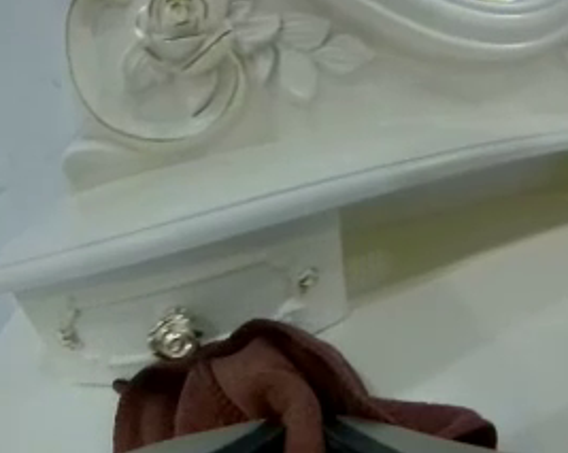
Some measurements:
depth to the cloth at pixel x=281, y=390: 10.2 centimetres.
the point at x=47, y=426 z distance from camera: 14.1 centimetres.
deeper of the point at x=513, y=375 and the point at x=481, y=7: The point at x=481, y=7.
closest between the point at x=130, y=84 and the point at x=464, y=162: The point at x=464, y=162.
camera-nearest of the point at x=481, y=120 and the point at x=166, y=260: The point at x=166, y=260.
line length the point at x=130, y=84 to the cloth at pixel x=281, y=390: 21.8 centimetres.
